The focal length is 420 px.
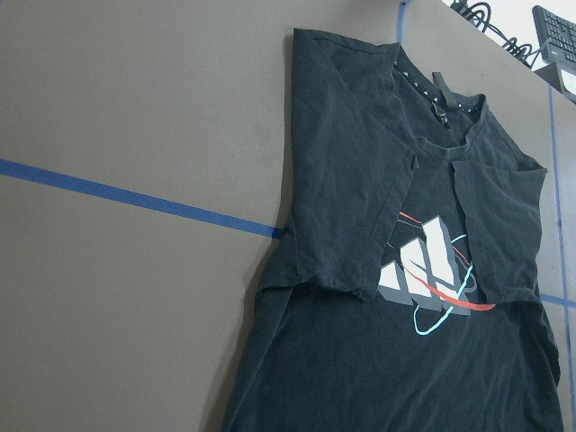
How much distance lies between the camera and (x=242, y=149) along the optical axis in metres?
0.378

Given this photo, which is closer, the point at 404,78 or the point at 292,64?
the point at 292,64

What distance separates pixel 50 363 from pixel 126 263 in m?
0.079

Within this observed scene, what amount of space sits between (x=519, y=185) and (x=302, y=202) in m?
0.398

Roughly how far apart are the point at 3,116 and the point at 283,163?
0.223 meters

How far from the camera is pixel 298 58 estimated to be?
42.6cm

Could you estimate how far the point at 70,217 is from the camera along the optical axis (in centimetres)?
29.0

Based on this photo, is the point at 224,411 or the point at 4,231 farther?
the point at 224,411

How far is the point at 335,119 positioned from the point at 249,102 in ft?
0.334

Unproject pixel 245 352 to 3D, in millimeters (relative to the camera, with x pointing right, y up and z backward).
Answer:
(-35, -109, -340)

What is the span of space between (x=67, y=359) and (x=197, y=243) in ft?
0.395

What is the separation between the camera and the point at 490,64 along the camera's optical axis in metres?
0.664

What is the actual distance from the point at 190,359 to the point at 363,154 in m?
0.275

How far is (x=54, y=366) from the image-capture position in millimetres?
269

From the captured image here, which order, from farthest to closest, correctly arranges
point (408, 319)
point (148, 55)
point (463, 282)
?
1. point (463, 282)
2. point (408, 319)
3. point (148, 55)

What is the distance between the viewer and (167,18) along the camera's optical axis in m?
0.359

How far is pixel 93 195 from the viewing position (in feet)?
0.986

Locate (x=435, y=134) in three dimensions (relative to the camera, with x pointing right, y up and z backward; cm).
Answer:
(18.9, 10.8, -54.0)

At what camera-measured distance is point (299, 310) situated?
378mm

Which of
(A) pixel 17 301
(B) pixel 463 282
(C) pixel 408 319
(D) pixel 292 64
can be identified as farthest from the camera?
(B) pixel 463 282

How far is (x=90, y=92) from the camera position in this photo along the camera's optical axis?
0.312 meters

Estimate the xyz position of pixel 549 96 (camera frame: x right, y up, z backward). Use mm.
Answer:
(479, 224, -766)
